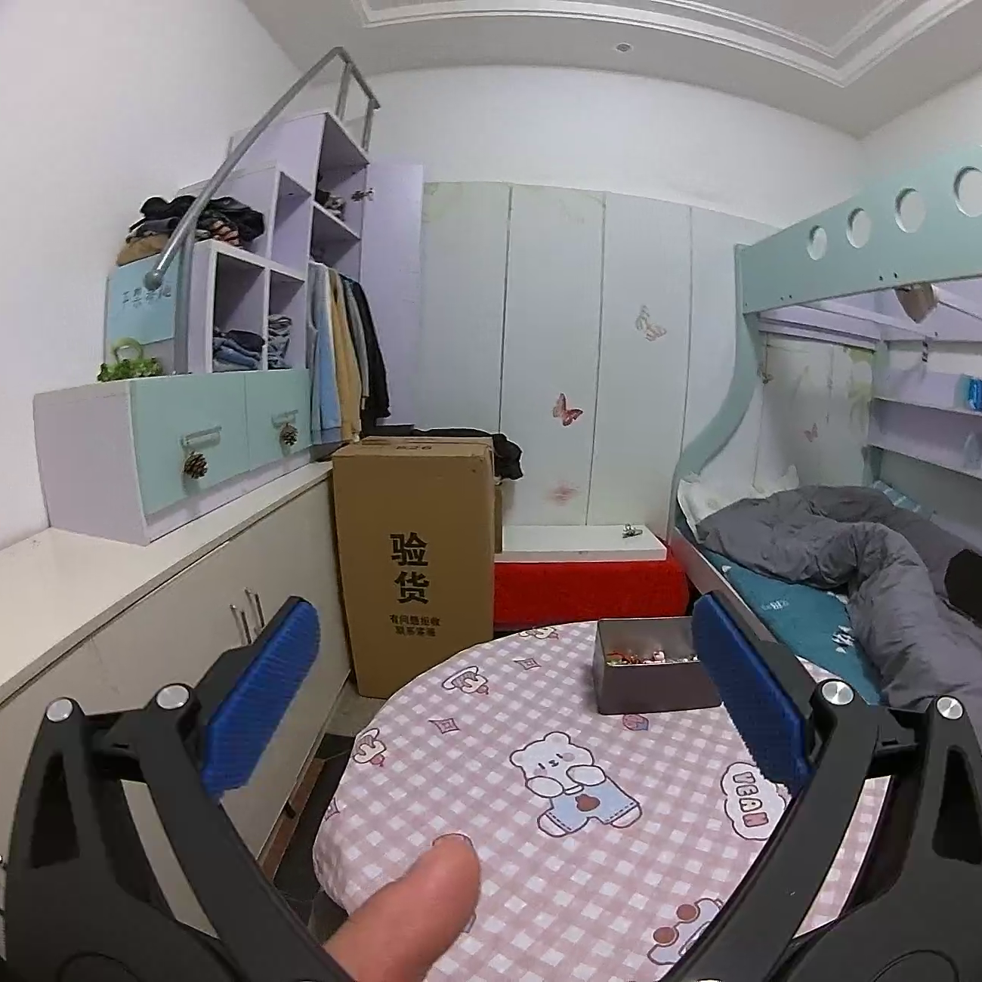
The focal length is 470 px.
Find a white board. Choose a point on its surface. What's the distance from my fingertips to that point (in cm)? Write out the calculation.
Where the fingertips would meet: pixel (505, 588), depth ≈ 13.1 cm
White board: pixel (554, 267), depth ≈ 178.5 cm
Forward = object depth − fingertip depth = 178.5 − 13.1 = 165.4 cm
Right of the fingertips ≈ 19.9 cm
Down from the fingertips ≈ -84.7 cm
Straight-line distance = √(forward² + right² + down²) = √(165.4² + 19.9² + (-84.7)²) = 186.9 cm
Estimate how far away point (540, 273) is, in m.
1.79
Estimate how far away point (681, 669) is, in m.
0.41
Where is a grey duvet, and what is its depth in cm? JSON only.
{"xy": [848, 540], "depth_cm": 111.0}
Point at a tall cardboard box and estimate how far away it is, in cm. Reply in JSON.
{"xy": [412, 502], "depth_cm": 124.1}
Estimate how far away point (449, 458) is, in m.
1.21
